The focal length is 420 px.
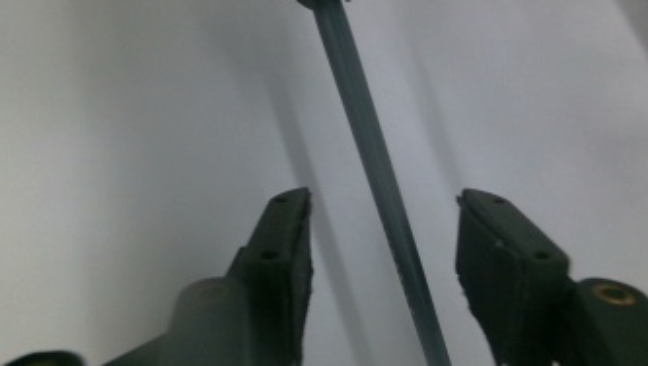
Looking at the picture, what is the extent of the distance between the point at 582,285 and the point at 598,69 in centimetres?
15.2

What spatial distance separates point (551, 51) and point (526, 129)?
4.1 centimetres

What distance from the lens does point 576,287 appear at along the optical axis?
0.065 m

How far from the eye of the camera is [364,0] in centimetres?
19.4

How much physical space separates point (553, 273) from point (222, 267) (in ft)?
0.386

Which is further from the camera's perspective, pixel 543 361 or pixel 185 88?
pixel 185 88

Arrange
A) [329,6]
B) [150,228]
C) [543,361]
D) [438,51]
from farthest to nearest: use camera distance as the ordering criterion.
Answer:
[438,51] → [150,228] → [329,6] → [543,361]

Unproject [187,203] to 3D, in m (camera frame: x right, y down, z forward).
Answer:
(-0.052, 0.008, 0.165)

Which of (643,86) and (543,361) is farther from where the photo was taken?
(643,86)

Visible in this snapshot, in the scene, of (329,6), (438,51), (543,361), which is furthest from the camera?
(438,51)

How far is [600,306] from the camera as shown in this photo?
0.060 meters

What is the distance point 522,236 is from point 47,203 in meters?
0.169

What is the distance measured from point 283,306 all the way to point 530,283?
42 millimetres

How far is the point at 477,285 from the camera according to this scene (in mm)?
86

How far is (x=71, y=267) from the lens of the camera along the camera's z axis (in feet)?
0.521

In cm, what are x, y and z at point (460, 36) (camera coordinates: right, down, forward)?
(6.0, -6.5, 18.6)

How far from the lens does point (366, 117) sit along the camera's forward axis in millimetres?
104

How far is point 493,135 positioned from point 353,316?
0.300 feet

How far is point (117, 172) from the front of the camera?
0.559ft

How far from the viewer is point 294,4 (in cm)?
19.4

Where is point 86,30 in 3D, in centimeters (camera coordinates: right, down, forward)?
(-10.4, -6.7, 19.3)

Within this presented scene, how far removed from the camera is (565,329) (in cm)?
6.5

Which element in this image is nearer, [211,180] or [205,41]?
[211,180]
